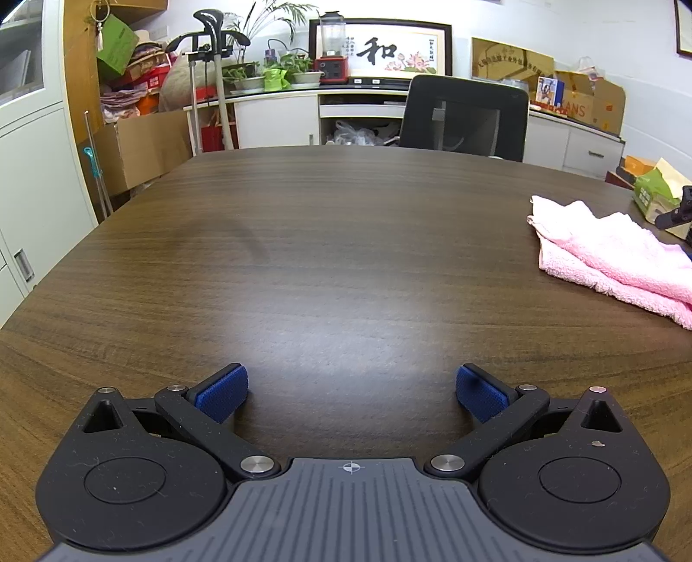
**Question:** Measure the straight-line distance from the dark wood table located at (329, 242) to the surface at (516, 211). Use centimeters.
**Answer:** 21.3 cm

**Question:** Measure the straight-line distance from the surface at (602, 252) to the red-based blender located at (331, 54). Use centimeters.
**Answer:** 170.5 cm

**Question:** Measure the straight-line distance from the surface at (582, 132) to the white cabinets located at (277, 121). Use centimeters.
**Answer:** 150.3 cm

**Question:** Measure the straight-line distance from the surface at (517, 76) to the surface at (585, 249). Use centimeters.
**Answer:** 195.5 cm

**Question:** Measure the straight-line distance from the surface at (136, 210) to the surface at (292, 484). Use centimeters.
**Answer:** 40.4 cm

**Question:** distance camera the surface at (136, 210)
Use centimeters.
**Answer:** 33.0 cm

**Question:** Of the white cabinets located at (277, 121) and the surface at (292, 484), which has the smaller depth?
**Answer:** The surface at (292, 484)

